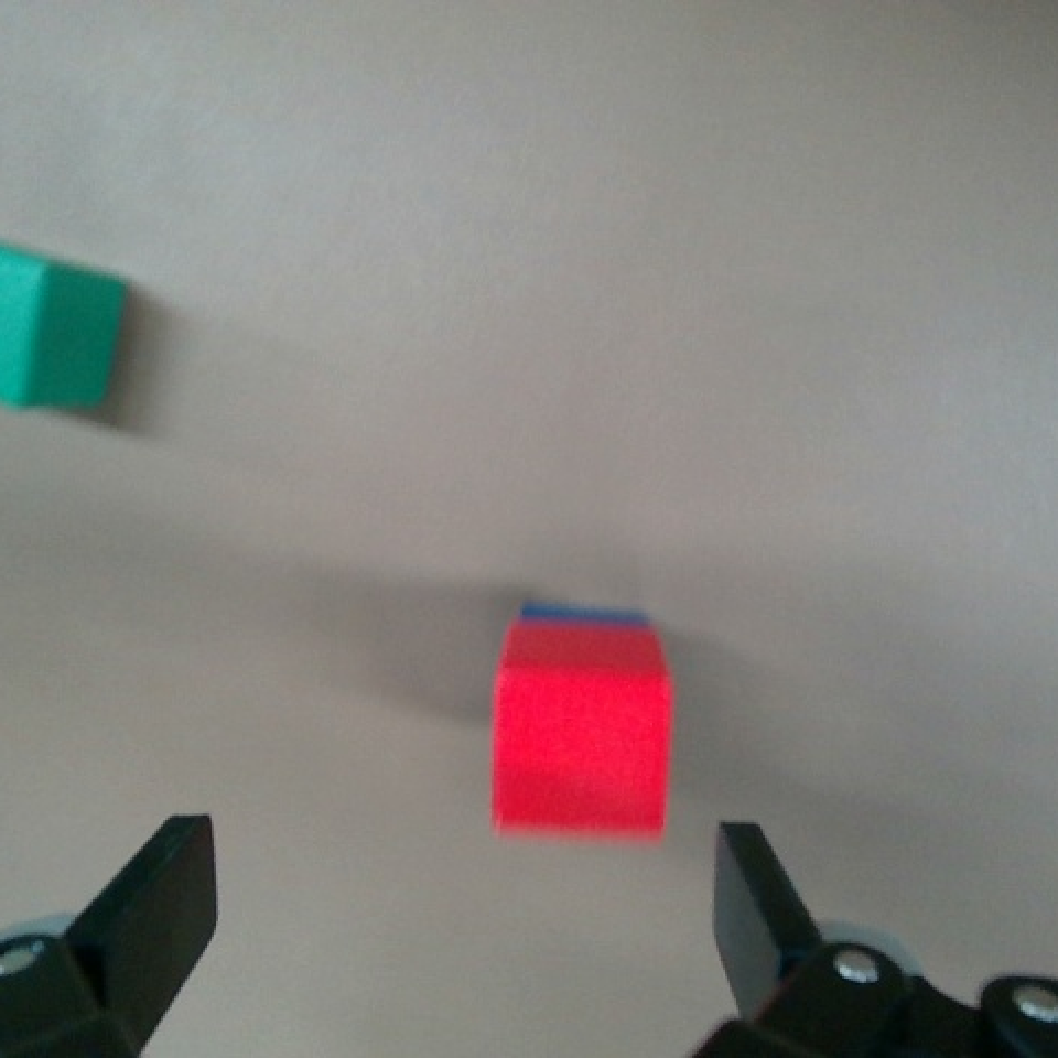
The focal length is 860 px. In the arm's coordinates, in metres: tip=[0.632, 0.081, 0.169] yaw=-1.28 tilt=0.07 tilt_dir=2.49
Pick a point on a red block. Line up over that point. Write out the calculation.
Red block: at (580, 684)
Where the gripper would land: (504, 703)
Gap right in the image ≈ 0.021 m
Gap up in the image ≈ 0.005 m
Image right, in the arm's axes = (cos(yaw), sin(yaw)) = (cos(-1.28), sin(-1.28)) = (0.287, -0.958)
Image up, in the arm's axes = (-sin(yaw), cos(yaw)) = (0.958, 0.287)
Move = gap right · image right + gap up · image up = 0.021 · (0.287, -0.958) + 0.005 · (0.958, 0.287) = (0.011, -0.019) m
Goal = tip + move = (0.632, 0.081) + (0.011, -0.019) = (0.643, 0.062) m
Length of the move = √(0.011² + (-0.019)²) = 0.022 m
Lined up already (within 0.02 m)? 0.022 ≥ 0.02, so no
